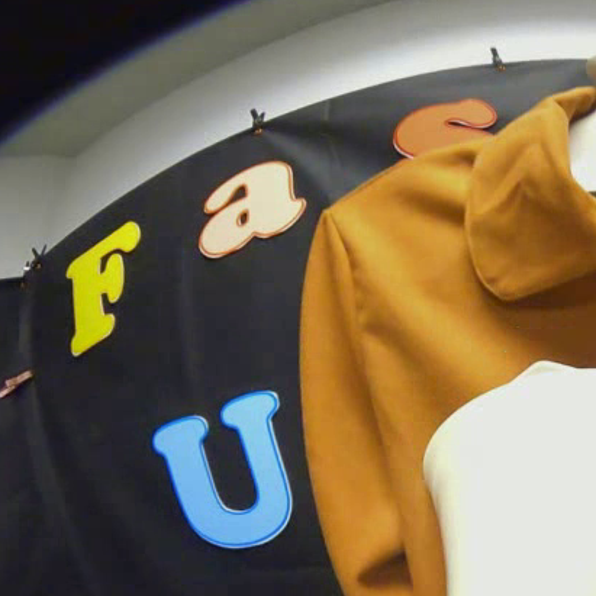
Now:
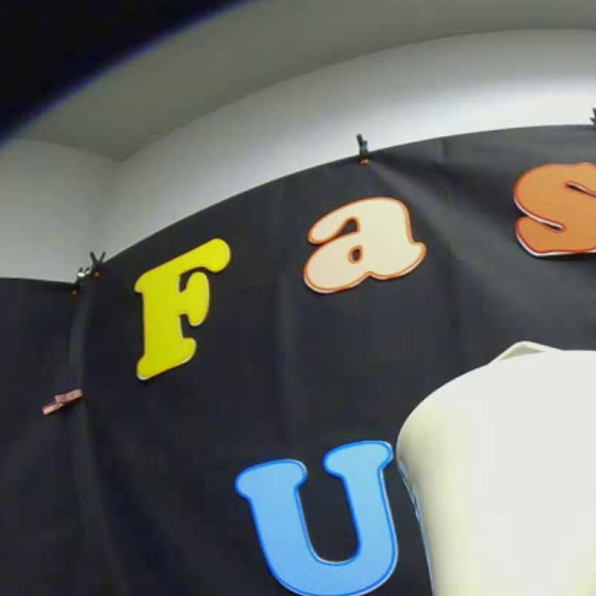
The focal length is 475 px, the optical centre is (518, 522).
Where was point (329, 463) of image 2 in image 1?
[226, 416]
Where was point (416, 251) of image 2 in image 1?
[298, 207]
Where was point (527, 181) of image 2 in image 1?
[406, 125]
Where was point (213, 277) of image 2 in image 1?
[127, 257]
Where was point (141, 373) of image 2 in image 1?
[74, 350]
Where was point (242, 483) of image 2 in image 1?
[158, 442]
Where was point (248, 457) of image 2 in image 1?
[161, 417]
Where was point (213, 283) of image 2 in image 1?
[127, 262]
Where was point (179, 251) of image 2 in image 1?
[100, 237]
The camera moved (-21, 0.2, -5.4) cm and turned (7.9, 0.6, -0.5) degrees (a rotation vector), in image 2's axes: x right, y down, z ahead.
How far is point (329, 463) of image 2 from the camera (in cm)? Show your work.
Match in image 1: (226, 416)
Lens distortion: too large to triangulate
Estimated depth ~ 83.1 cm
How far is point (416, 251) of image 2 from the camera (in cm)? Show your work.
Match in image 1: (298, 207)
Lens distortion: too large to triangulate
Estimated depth ~ 73.1 cm
